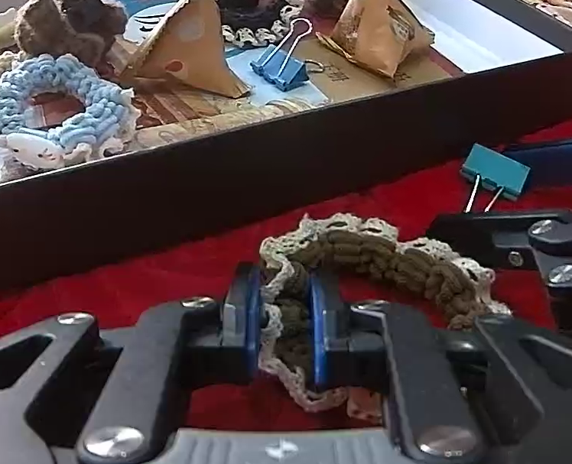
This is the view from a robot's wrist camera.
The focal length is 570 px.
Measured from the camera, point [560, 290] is 12.6 centimeters away.
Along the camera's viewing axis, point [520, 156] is 21.6 centimeters out.
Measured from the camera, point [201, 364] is 10.1 centimeters away.
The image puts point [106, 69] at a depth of 25.2 centimeters.
